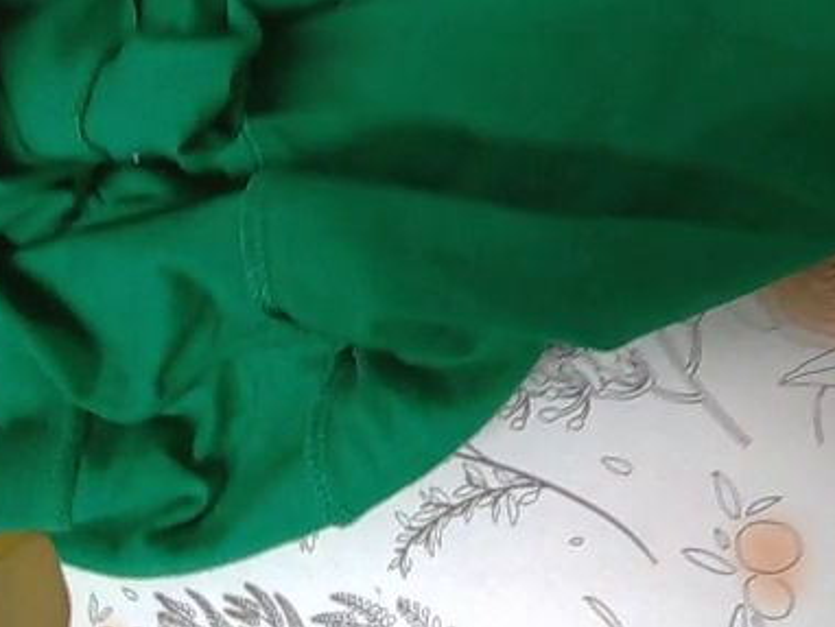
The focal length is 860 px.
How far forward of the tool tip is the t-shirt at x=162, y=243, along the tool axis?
11.5 cm

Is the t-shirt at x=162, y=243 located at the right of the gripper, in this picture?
No

